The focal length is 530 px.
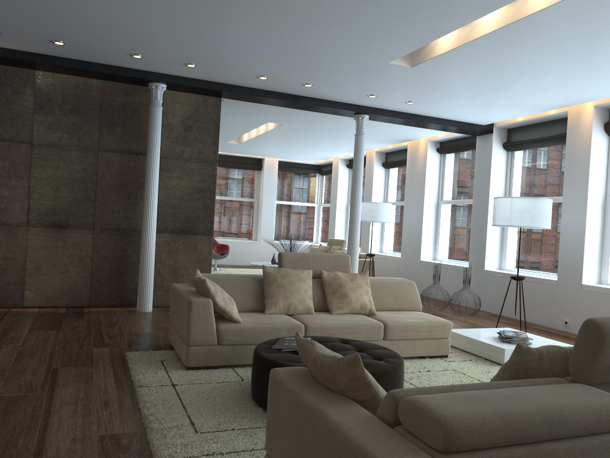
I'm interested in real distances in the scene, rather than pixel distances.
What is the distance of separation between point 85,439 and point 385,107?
6.11 metres

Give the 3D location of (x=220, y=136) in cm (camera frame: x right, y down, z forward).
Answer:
(-182, -198, 1135)

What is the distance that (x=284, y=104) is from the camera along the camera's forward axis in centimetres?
743

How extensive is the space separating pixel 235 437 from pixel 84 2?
3.74m

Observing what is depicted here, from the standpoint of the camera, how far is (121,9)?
4.59 meters

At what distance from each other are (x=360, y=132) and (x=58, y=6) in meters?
4.40

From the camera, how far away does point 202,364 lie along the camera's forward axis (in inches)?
166

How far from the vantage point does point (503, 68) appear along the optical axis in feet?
18.2

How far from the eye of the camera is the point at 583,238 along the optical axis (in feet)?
22.7

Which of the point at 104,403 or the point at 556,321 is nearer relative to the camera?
the point at 104,403

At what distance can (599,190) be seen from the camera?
6.96 metres

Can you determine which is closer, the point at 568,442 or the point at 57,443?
the point at 568,442

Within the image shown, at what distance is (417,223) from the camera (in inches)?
409

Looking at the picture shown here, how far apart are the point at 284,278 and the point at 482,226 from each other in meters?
4.86

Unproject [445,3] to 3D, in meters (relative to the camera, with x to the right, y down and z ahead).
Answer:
(1.08, -1.74, 4.07)

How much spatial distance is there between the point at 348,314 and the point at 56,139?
167 inches

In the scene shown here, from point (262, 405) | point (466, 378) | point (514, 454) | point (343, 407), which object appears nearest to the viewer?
point (514, 454)

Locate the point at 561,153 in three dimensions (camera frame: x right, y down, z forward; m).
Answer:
(3.77, -1.11, 7.76)

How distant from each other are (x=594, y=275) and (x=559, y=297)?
535mm

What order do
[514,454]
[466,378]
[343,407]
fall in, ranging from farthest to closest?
[466,378] > [343,407] > [514,454]

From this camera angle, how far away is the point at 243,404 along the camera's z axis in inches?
137

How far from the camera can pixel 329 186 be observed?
15.2 m
